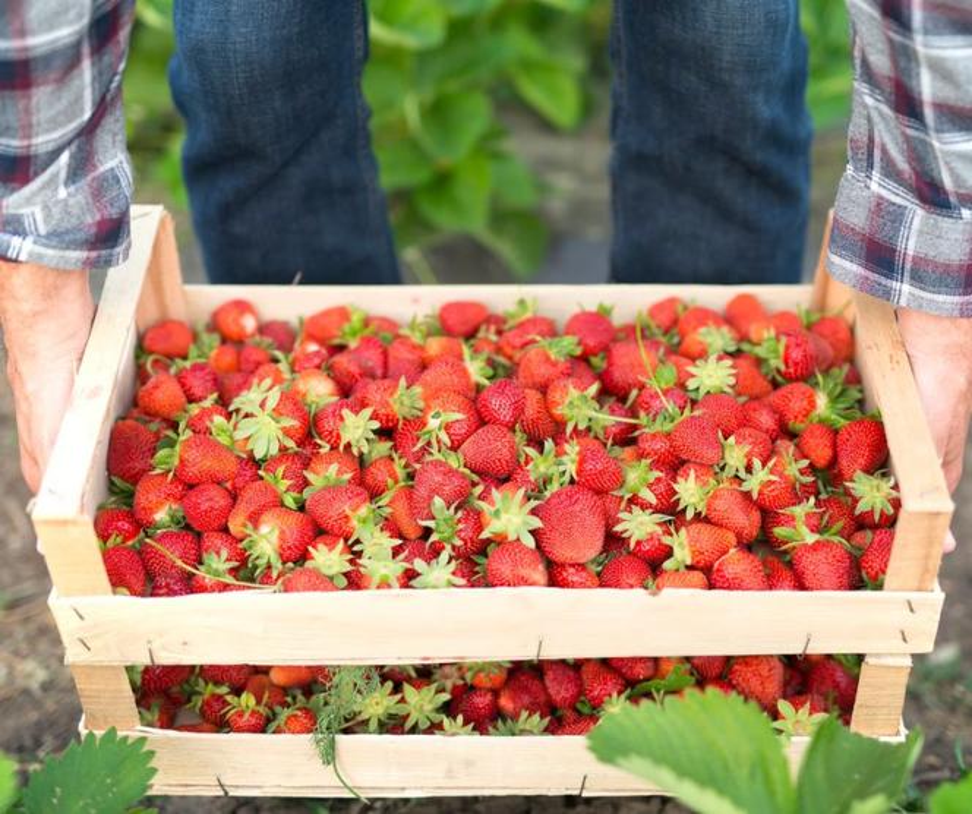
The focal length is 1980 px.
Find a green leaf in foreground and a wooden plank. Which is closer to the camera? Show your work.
Green leaf in foreground: pixel (854, 770), depth ≈ 97.8 cm
Wooden plank: pixel (483, 625), depth ≈ 109.8 cm
Comparison: 97.8 < 109.8
Closer: green leaf in foreground
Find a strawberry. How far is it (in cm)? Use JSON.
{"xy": [571, 524], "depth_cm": 112.0}
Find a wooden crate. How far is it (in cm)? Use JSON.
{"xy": [450, 609], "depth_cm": 109.0}
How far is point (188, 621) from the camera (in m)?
1.096
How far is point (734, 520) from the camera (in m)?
1.141
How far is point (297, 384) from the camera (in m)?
1.237
